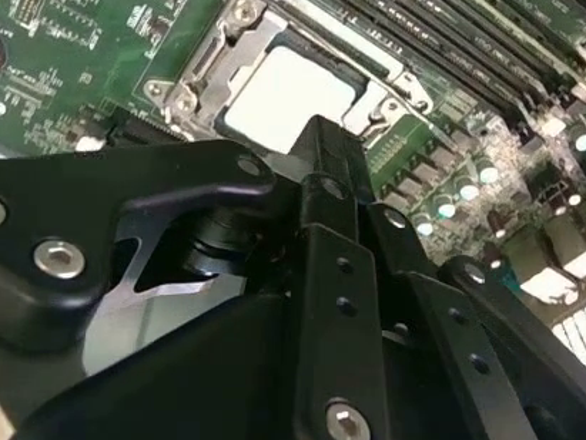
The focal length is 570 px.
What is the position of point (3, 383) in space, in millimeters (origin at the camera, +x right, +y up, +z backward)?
(-33, -19, -66)

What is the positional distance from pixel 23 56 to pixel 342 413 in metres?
0.209

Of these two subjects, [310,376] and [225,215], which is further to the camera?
[225,215]

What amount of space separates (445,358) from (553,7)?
0.174m

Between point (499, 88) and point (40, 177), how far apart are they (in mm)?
195

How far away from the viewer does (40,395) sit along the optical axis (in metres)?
0.067

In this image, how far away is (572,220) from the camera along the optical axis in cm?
26.8

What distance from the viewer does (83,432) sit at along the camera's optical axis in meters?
0.058

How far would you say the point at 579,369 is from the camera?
101mm

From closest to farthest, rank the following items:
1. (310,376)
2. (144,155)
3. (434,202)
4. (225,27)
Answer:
(310,376) < (144,155) < (225,27) < (434,202)

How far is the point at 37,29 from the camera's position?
8.32 inches

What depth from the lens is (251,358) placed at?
77 millimetres

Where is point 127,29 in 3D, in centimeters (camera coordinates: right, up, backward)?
(-6.4, 7.4, -21.1)

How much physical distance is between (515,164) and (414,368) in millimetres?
192

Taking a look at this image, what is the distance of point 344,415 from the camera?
6.6 centimetres

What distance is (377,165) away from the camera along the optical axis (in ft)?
0.839

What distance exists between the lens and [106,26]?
21.0 centimetres

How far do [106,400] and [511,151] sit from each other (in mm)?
228

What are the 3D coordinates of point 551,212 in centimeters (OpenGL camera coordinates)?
(12.6, 0.4, -27.5)

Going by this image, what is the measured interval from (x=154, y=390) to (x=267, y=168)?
2.29 inches

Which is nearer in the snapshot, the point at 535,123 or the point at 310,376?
the point at 310,376

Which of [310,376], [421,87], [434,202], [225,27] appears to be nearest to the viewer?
[310,376]
